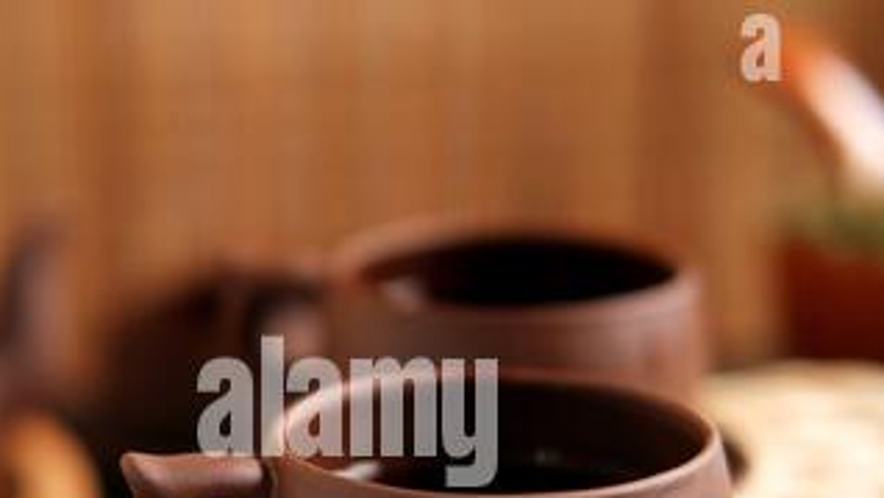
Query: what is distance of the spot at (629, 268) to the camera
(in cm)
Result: 60.1 centimeters
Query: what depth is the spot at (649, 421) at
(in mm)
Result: 458 millimeters
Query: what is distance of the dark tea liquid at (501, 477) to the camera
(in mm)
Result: 466 millimeters
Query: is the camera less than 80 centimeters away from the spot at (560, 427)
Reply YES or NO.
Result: YES
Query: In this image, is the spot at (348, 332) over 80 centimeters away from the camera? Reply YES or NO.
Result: NO
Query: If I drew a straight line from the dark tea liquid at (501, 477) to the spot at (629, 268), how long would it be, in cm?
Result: 14.6 centimeters
